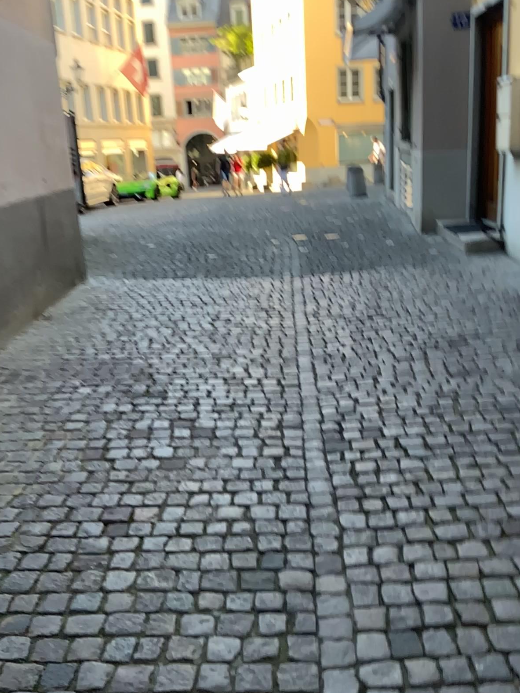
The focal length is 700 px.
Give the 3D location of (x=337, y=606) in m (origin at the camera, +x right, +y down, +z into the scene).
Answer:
(0.22, 0.72, 1.97)

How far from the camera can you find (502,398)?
10.4 feet

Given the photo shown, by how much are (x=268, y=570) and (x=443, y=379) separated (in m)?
1.69

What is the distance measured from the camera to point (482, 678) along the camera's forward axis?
5.44 ft

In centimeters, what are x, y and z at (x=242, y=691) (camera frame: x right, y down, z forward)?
(-4, 82, 170)

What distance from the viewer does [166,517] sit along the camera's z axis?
96.8 inches

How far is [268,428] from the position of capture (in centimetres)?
314

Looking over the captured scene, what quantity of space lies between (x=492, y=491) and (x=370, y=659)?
899mm

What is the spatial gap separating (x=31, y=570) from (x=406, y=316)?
3084 millimetres

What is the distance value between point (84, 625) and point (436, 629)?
943 mm

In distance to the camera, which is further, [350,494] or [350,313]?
[350,313]

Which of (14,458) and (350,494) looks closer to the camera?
(350,494)

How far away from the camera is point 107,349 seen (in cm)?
434

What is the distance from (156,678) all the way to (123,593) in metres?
0.37

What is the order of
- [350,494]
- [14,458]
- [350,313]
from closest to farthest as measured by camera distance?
1. [350,494]
2. [14,458]
3. [350,313]

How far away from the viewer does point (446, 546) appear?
7.09 ft

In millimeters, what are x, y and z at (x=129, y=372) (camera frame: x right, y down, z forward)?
(-723, 143, 3923)

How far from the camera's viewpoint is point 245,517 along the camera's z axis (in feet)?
8.00

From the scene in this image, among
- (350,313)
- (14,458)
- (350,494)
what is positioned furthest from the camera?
(350,313)

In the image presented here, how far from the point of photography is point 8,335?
477cm

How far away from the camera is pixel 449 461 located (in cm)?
267

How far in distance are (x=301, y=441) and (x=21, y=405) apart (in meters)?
1.47
